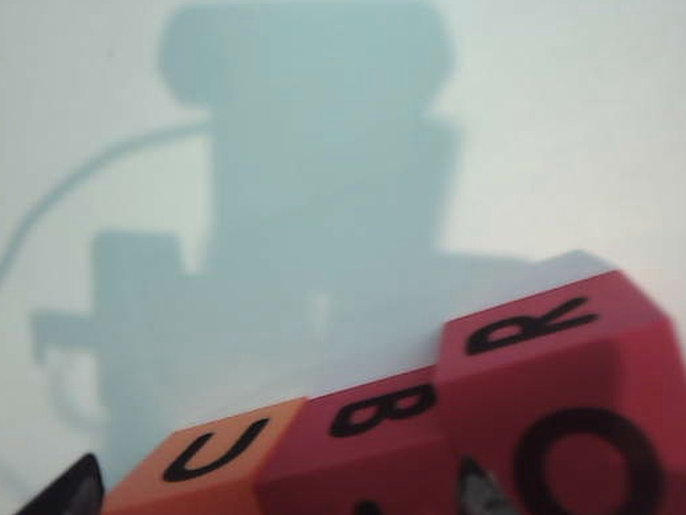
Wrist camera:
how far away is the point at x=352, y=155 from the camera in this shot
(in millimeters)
I'd say 181 mm.
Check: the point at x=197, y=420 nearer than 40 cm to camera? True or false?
True
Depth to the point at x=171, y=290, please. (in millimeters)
It's about 206 mm away.
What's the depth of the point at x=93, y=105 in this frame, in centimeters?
Roughly 19.9 cm.
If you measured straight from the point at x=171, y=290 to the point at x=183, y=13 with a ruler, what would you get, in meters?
Close to 0.090 m.
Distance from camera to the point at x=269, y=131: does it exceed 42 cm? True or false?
False
